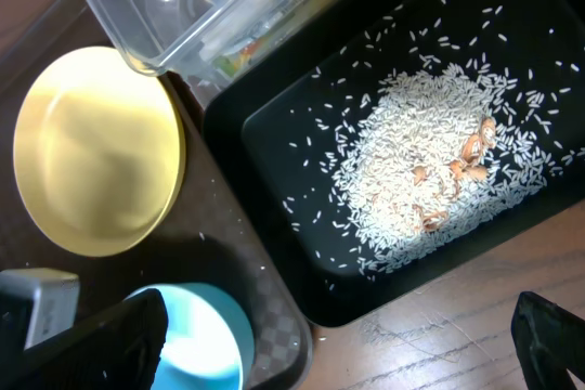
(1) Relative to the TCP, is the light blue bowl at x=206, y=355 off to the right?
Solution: No.
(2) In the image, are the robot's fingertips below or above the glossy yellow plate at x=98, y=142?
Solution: Below.
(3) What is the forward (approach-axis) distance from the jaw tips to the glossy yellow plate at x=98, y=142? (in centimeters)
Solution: 24.4 centimeters.
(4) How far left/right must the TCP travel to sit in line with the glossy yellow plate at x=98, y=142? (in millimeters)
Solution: Left: 224 millimeters.
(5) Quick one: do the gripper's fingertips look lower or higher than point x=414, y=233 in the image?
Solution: Lower.
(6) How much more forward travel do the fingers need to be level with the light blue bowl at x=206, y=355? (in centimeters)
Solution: 14.4 centimeters.
